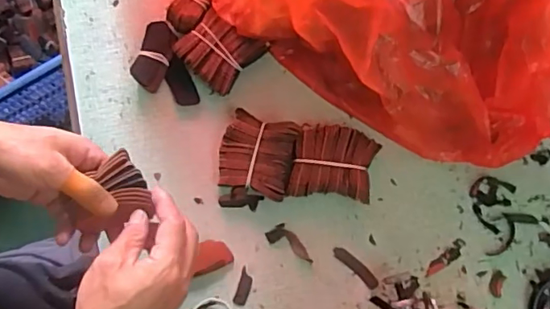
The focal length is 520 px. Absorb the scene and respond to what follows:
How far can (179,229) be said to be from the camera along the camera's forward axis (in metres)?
0.419

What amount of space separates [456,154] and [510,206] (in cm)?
8.0

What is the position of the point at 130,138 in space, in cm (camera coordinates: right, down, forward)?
(-15.1, -1.6, 54.5)

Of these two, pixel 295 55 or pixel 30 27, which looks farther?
pixel 30 27

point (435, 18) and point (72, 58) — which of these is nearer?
point (435, 18)

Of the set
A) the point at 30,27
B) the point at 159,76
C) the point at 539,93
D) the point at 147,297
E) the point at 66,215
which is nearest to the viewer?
the point at 147,297

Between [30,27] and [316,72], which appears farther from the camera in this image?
[30,27]

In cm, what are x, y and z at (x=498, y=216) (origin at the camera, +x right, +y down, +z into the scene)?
(23.6, 6.6, 56.0)

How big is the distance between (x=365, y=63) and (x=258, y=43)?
0.134 metres

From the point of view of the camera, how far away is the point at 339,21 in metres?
0.447

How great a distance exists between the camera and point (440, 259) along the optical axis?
1.807 ft

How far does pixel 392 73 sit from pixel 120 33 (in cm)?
29.2

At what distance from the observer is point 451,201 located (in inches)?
22.21

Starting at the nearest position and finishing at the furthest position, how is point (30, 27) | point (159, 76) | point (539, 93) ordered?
point (539, 93) < point (159, 76) < point (30, 27)

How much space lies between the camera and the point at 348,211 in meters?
0.553

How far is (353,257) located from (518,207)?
0.611 ft

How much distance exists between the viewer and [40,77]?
1011 mm

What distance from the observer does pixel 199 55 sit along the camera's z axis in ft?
1.760

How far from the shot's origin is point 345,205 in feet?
1.815

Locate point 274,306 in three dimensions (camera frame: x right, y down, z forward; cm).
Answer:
(-0.1, 15.3, 52.7)

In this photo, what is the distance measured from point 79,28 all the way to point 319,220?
329mm

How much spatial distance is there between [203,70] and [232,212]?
15.0 cm

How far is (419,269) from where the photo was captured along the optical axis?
0.548m
